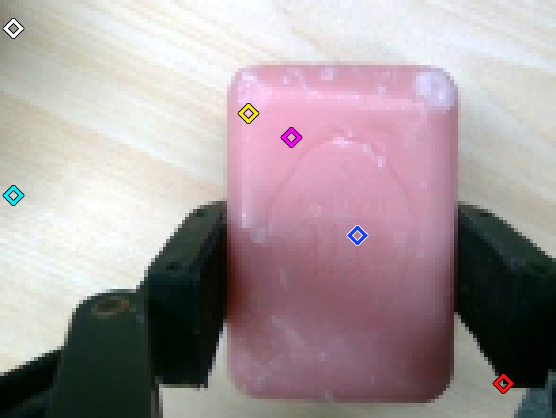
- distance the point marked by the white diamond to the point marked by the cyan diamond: 0.054 meters
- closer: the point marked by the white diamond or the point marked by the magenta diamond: the point marked by the magenta diamond
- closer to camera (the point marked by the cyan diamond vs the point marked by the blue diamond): the point marked by the blue diamond
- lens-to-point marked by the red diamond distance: 0.125 meters
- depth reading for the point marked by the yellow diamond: 0.079 meters
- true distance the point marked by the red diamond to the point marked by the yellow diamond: 0.118 meters
